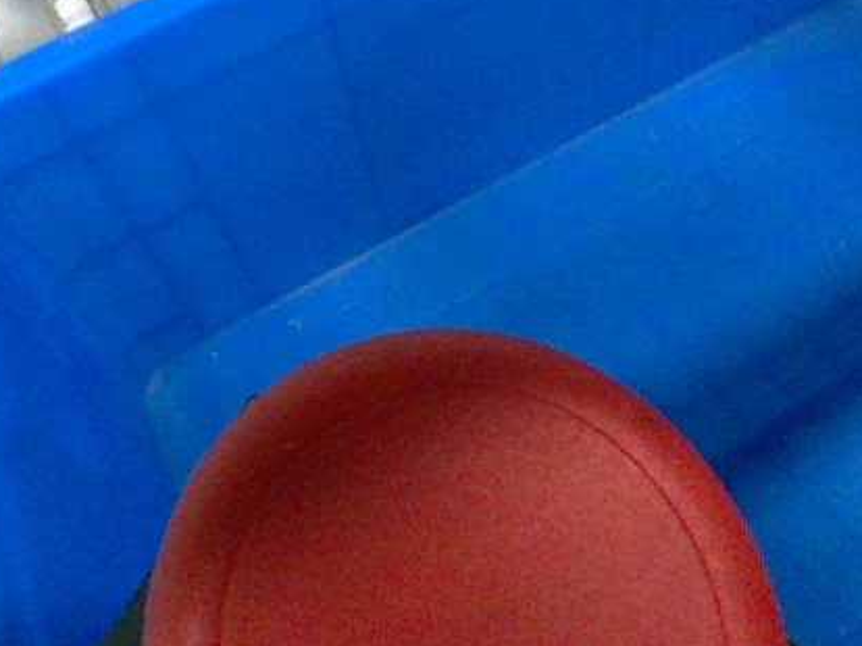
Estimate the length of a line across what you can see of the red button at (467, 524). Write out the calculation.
Actual size ~ 4.4 cm
Edge pixels: (169, 524), (746, 524)
Size in pixels = 746 - 169 = 577 px
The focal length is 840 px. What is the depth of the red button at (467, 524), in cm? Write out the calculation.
Depth = focal length * actual size / size in pixels = 840 * 4.4 / 577 = 6.4 cm
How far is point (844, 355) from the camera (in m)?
0.310
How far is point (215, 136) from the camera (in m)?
0.290
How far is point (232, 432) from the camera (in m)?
0.071
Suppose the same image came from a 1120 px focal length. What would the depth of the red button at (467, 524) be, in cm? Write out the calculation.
Depth = focal length * actual size / size in pixels = 1120 * 4.4 / 577 = 8.5 cm
